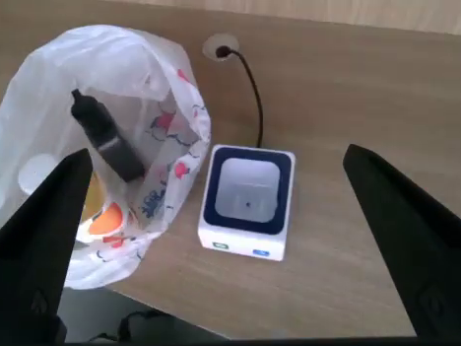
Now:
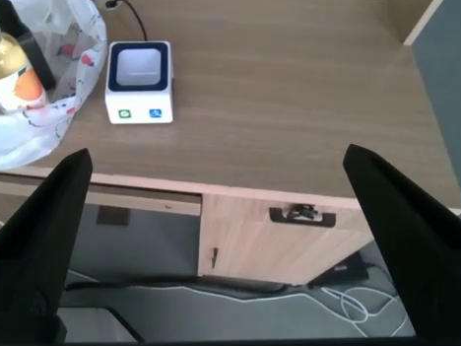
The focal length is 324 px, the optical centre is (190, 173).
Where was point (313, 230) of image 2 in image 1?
out of view
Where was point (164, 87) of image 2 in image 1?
[279, 229]
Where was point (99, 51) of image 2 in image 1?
[198, 157]
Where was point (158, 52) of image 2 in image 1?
[275, 168]
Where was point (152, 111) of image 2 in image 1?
[257, 251]
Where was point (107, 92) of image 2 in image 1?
[202, 222]
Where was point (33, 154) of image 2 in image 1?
[111, 276]
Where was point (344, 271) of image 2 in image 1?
out of view
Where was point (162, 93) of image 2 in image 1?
[273, 237]
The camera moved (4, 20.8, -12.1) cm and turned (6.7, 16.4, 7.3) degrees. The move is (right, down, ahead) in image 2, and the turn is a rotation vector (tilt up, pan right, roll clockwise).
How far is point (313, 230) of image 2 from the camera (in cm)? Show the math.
Same point in image 1: out of view, so can't triangulate
Depth ≈ 56.6 cm
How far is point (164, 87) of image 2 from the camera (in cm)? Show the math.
Same point in image 1: (279, 229)
Lens distortion: small
With the camera's turn undone = (279, 229) rotated by (-6.7, -16.4, -7.3) degrees = (194, 260)
Disparity in y = 260 - 87 = 173 px
Pixels from centre = 260 - 173 = 87 px
Depth = (focal length * move down - pixels from centre * move ahead) / disparity = (324 * 20.8 - 87 * (-12.1)) / 173 = (6739.2 - (-1052.7)) / 173 = 7791.9 / 173 = 45.0 cm
